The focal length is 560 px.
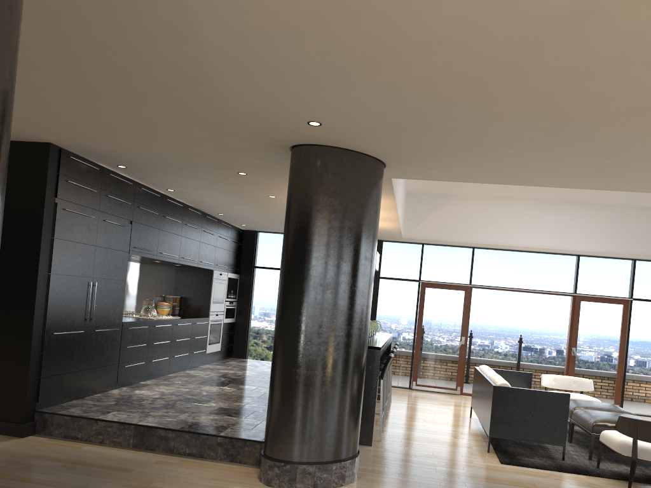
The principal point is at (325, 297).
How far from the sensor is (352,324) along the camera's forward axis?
460cm

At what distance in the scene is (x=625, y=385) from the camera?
9915 millimetres

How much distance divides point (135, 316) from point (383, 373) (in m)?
3.75

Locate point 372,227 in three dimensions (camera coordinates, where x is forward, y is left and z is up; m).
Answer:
(4.71, -0.39, 0.59)

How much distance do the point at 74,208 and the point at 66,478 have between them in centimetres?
269

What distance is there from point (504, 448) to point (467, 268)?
4.62m

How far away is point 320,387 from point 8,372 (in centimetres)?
299

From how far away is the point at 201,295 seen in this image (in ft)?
31.4

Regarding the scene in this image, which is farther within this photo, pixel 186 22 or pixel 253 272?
pixel 253 272

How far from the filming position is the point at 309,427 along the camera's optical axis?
14.6 feet

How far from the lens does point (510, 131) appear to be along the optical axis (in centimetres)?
369

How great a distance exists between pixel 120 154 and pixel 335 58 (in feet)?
10.8

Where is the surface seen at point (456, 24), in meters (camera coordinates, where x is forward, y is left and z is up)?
(2.38, -0.55, 1.16)

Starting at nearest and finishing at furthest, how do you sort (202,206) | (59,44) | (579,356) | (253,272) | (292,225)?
1. (59,44)
2. (292,225)
3. (202,206)
4. (579,356)
5. (253,272)

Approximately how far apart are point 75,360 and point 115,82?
3.36m

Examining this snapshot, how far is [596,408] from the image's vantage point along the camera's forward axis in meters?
7.09

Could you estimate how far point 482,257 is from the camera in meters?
10.3

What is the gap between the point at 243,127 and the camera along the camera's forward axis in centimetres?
415

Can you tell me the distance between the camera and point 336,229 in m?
4.47

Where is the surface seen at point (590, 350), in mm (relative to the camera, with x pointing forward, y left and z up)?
(9941, -4690, -934)

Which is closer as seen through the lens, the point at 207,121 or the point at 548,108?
the point at 548,108

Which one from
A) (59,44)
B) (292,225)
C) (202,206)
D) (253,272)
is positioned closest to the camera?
(59,44)

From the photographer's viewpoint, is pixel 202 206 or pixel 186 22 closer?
pixel 186 22
